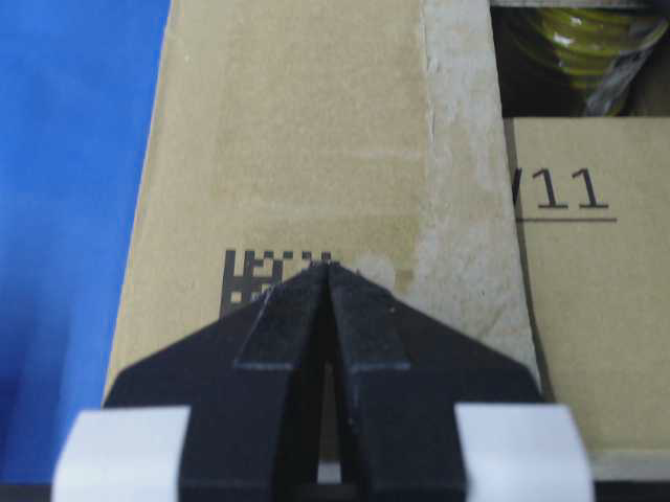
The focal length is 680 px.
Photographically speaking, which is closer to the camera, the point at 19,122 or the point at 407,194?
the point at 407,194

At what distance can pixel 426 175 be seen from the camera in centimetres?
17.3

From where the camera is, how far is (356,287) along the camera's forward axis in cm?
14.2

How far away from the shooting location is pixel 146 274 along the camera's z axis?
159 millimetres

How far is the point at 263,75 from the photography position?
0.185m

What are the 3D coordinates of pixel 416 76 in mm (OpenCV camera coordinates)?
(23, -51, 187)

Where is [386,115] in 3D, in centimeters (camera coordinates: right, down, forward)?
(1.5, -3.9, 18.1)

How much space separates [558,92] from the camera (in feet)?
1.034

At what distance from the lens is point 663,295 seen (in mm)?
166

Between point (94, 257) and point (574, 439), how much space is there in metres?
0.259

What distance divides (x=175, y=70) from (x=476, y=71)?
0.083 m

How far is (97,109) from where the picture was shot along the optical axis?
1.097 feet

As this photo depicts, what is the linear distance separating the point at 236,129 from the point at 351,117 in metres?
0.030

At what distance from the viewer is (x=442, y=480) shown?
78mm

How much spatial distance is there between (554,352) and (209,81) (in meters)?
0.113

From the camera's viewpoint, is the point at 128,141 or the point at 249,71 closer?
the point at 249,71

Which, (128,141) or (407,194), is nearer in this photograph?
(407,194)

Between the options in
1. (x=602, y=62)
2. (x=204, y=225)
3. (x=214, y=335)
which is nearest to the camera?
(x=214, y=335)

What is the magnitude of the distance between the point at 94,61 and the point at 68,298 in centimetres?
13.0

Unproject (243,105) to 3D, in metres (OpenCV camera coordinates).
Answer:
(-0.023, -0.042, 0.181)

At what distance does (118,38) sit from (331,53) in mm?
206

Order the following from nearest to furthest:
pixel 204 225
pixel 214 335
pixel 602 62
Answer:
1. pixel 214 335
2. pixel 204 225
3. pixel 602 62

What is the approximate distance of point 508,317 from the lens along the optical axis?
0.515 feet
